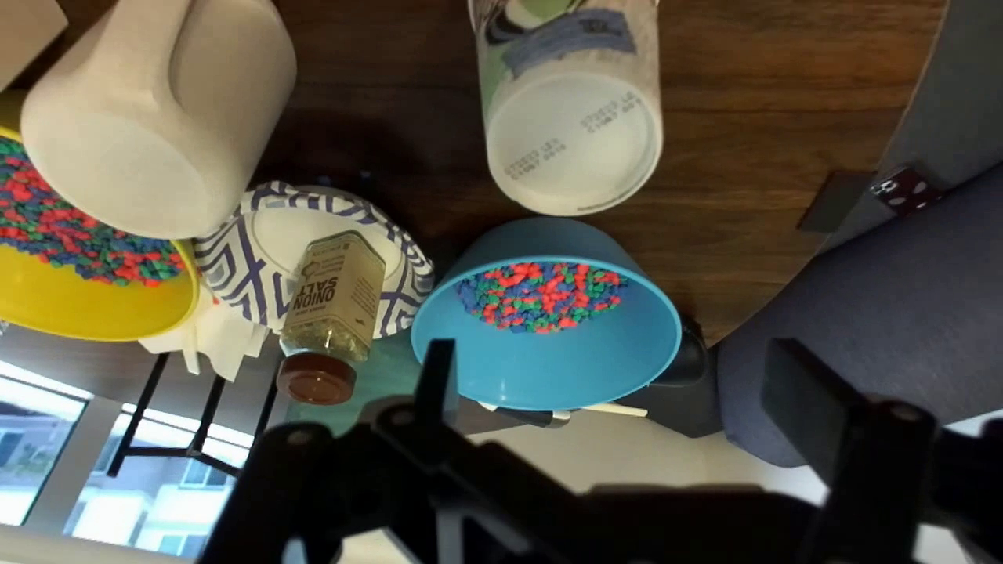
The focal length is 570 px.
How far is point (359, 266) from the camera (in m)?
0.37
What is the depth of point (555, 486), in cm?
8.9
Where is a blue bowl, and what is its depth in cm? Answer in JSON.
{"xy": [548, 364], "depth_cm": 43.7}
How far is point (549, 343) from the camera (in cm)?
44.3
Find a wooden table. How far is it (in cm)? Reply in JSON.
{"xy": [773, 102], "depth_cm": 30.6}
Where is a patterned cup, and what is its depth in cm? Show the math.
Position in the image: (574, 125)
Endpoints: (482, 110), (661, 101)
Span in the image = √((661 - 482)² + (110 - 101)²) = 179 px
True span ≈ 5.9 cm
Distance from the camera = focal length · true span / span in the image = 570 · 5.9 / 179 = 18.8 cm
